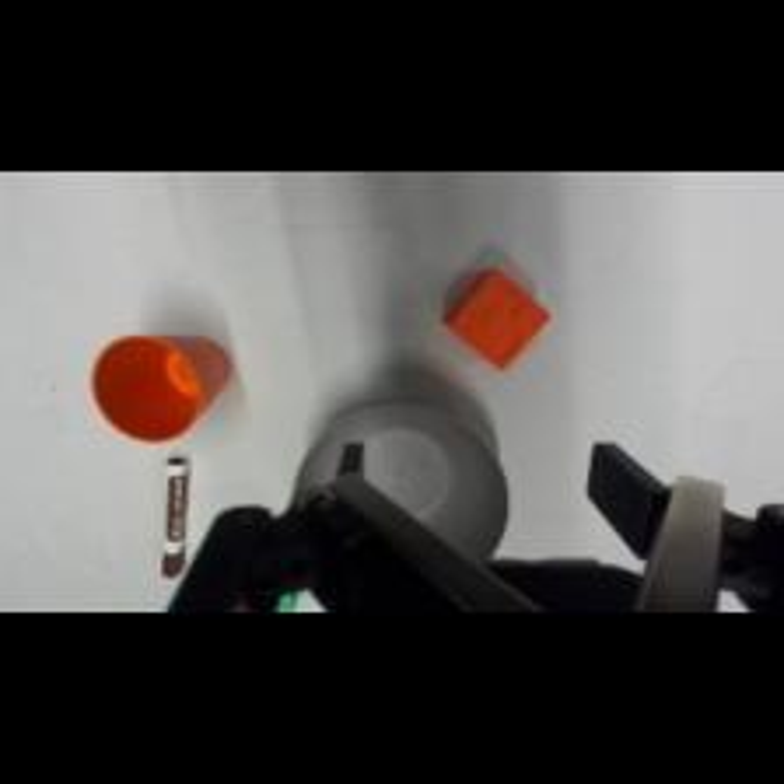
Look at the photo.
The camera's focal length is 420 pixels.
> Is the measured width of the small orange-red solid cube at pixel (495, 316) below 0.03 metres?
No.
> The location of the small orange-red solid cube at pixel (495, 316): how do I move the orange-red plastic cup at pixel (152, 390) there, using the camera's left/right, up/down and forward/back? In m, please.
Right by 0.278 metres, up by 0.054 metres and back by 0.040 metres.
